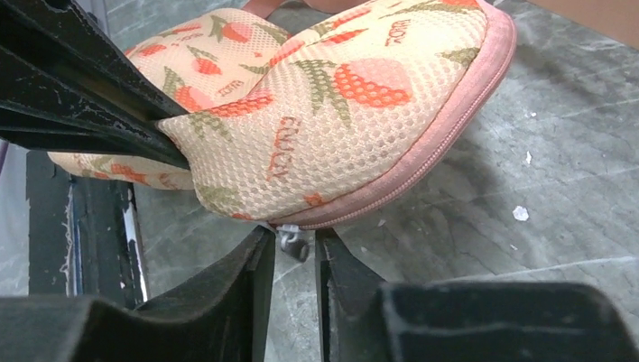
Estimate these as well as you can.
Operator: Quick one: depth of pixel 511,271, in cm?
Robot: 18.2 centimetres
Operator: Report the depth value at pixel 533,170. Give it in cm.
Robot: 19.5 centimetres
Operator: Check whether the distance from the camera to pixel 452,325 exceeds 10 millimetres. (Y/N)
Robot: Y
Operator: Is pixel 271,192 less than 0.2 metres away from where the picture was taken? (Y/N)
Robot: Y
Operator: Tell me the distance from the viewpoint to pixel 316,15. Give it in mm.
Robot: 297 millimetres
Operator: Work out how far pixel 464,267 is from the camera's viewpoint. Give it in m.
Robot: 0.191 metres
